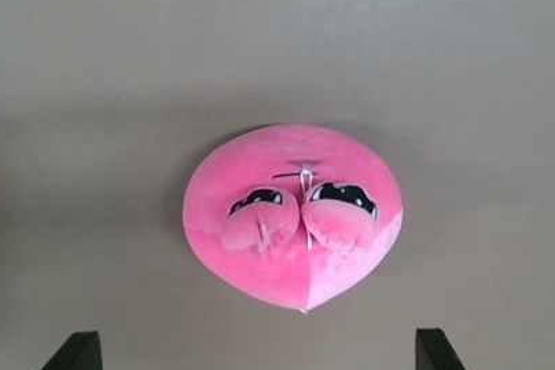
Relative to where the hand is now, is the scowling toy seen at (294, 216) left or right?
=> right
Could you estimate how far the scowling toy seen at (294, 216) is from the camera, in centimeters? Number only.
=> 36.4
